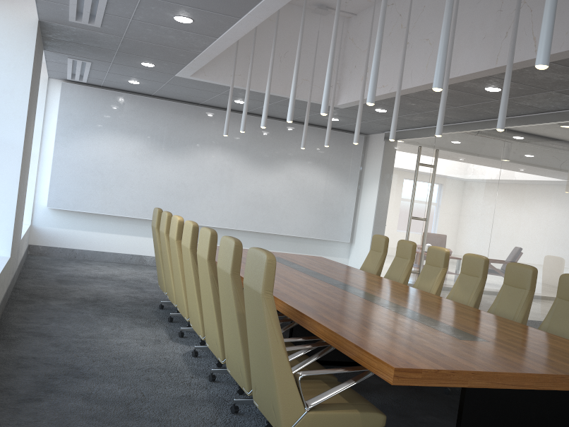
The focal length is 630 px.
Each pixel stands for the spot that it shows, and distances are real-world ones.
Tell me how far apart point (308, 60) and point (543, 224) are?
4.62 metres

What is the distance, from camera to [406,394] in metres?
6.19

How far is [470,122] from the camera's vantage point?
1080cm

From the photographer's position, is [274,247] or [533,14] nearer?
[533,14]

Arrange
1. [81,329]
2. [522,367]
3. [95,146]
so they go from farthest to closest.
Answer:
1. [95,146]
2. [81,329]
3. [522,367]

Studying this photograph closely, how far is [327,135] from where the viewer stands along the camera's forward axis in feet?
31.0

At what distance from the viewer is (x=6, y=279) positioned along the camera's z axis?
7481mm

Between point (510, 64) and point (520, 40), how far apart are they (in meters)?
1.10

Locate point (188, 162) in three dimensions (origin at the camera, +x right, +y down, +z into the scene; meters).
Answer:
(-2.02, -1.07, 13.10)

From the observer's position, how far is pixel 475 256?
24.5 ft

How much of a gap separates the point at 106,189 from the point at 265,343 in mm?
9415

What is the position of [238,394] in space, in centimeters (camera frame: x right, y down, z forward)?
(-40, 158, 546)

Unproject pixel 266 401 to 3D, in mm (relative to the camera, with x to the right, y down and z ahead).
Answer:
(-119, 1244, 4120)

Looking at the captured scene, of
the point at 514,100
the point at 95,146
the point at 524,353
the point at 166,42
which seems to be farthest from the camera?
the point at 95,146

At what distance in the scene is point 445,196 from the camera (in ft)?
37.0

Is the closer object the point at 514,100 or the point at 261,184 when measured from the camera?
the point at 514,100

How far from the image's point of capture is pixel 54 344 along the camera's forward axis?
6.25m

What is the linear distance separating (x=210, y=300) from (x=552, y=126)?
606 centimetres

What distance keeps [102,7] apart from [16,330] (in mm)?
3522

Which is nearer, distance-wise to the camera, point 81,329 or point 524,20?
point 524,20

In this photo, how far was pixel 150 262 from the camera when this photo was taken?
13167 mm

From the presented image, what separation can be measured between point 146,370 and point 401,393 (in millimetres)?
2495

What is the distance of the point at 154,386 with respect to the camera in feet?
17.7
